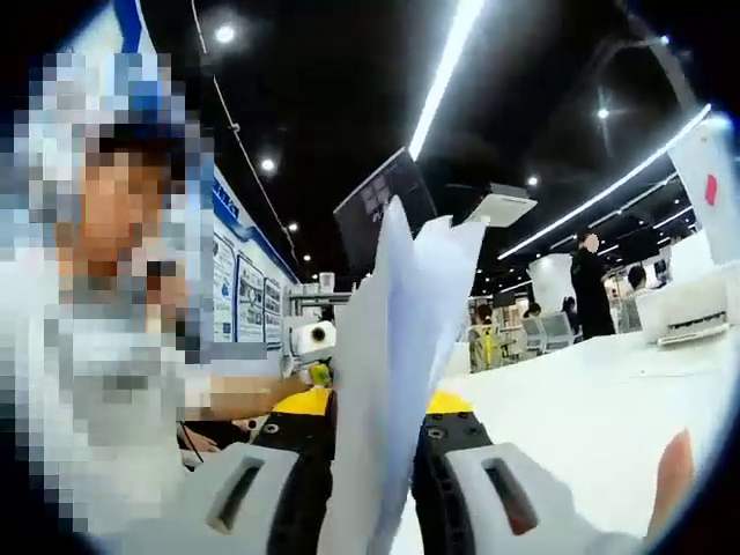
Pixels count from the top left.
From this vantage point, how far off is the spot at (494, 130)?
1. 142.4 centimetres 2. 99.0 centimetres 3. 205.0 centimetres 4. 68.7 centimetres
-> 3. 205.0 centimetres
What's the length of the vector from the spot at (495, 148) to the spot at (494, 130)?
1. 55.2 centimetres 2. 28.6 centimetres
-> 2. 28.6 centimetres
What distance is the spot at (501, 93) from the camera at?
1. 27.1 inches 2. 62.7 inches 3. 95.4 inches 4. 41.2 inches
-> 2. 62.7 inches
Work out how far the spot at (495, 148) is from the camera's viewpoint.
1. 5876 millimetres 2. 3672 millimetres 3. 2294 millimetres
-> 3. 2294 millimetres
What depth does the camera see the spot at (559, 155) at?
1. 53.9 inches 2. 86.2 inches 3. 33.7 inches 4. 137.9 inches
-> 2. 86.2 inches
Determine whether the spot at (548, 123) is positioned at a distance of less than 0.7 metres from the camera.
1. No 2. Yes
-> 1. No
